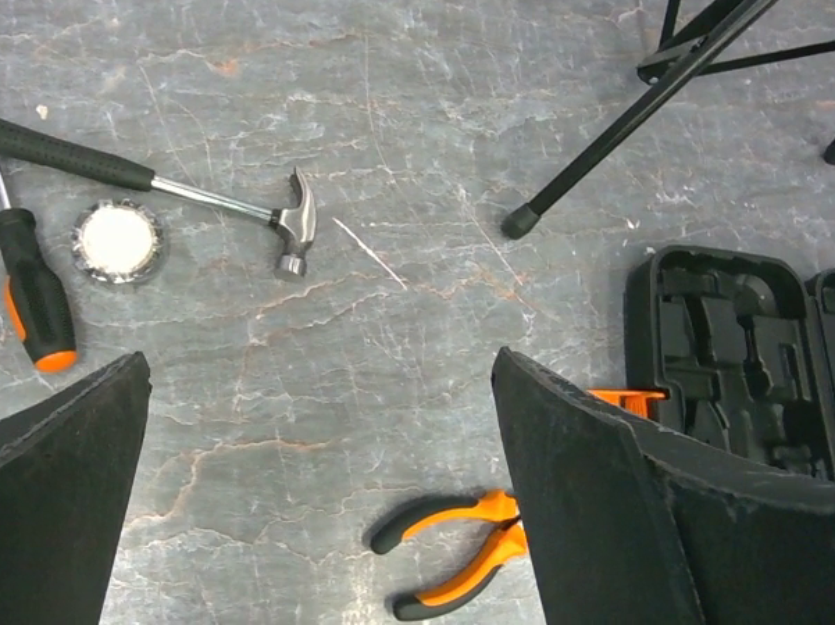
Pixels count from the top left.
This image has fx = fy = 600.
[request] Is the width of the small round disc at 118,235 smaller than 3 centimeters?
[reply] no
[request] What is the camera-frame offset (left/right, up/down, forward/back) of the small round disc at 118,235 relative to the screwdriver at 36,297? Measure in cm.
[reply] right 3.4, then up 3.7, then forward 3.1
